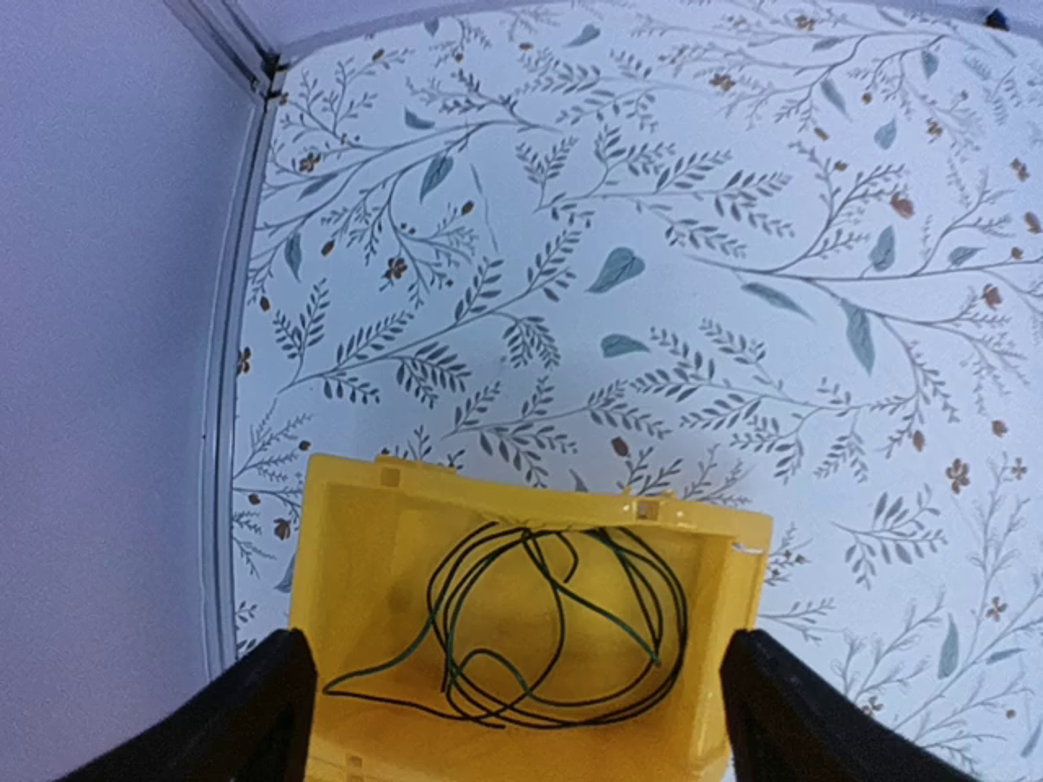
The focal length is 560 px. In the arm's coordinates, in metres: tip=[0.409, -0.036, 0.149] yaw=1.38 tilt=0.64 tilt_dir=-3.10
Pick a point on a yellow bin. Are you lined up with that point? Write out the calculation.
Yellow bin: at (385, 517)
Spot straight below the gripper: (576, 557)
Gap right in the picture ≈ -0.086 m
Gap up in the picture ≈ 0.018 m
Picture right, in the arm's axes = (cos(yaw), sin(yaw)) = (cos(1.38), sin(1.38)) = (0.190, 0.982)
Picture up, in the arm's axes = (-sin(yaw), cos(yaw)) = (-0.982, 0.190)
Move = gap right * picture right + gap up * picture up = -0.086 * (0.190, 0.982) + 0.018 * (-0.982, 0.190) = (-0.034, -0.081) m
Target = tip + move = (0.409, -0.036) + (-0.034, -0.081) = (0.375, -0.117) m
Length of the move = sqrt((-0.034)^2 + (-0.081)^2) = 0.088 m
Lined up (within 0.02 m)? 0.088 >= 0.02, so no
